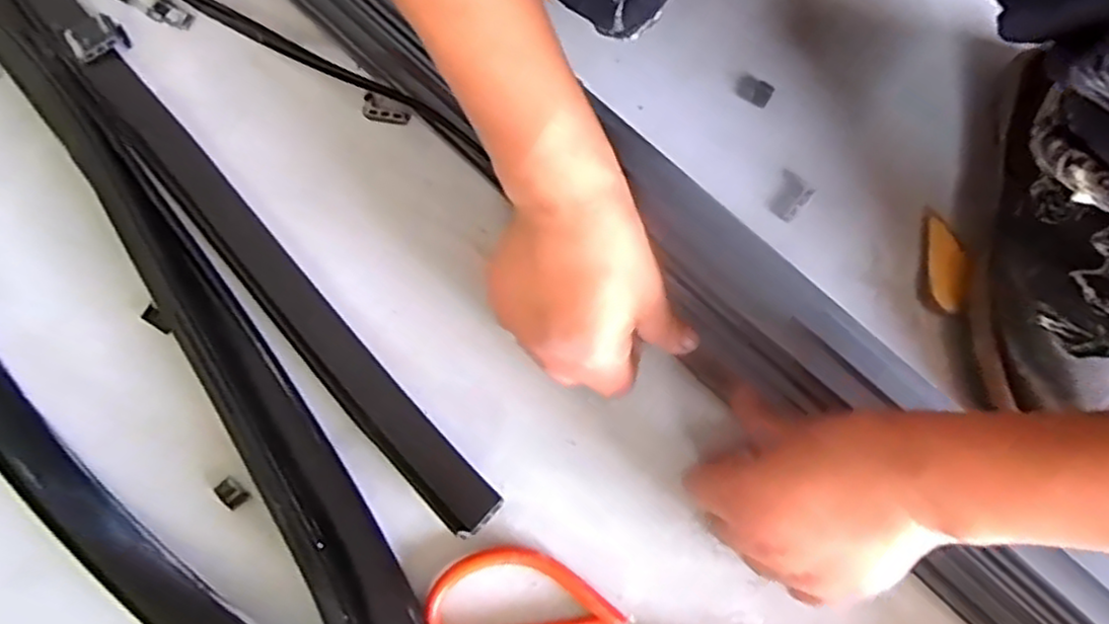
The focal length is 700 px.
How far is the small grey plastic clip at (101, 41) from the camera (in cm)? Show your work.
Edge pixels: (69, 47), (122, 27)
True size: about 3.5 cm
Apparent size = sqrt((122 - 69)^2 + (47 - 27)^2) = 57 px
Distance = focal length * true size / apparent size = 700 * 3.5 / 57 = 43.0 cm
